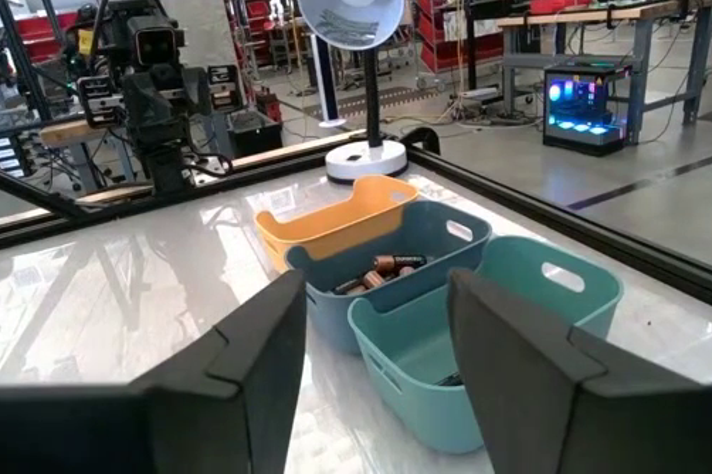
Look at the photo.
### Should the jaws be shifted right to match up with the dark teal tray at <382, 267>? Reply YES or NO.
YES

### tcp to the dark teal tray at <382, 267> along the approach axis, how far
About 0.277 metres along the axis.

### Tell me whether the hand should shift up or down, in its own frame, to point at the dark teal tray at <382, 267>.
Move the gripper down.

